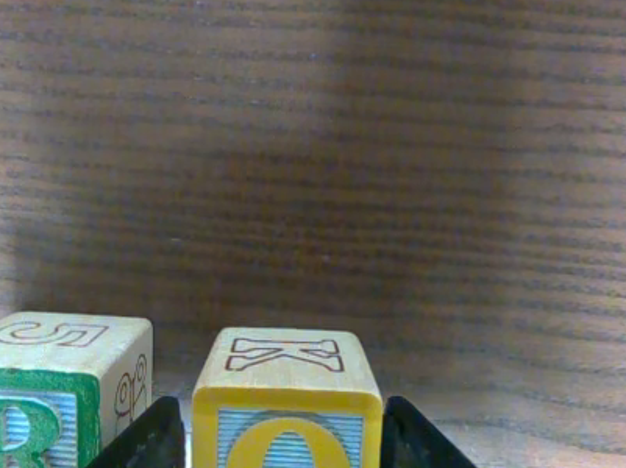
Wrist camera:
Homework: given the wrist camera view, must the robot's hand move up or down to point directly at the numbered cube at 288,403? up
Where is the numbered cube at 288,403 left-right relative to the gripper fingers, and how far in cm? right by 0.3 cm
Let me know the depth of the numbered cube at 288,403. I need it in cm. around 7.7 cm
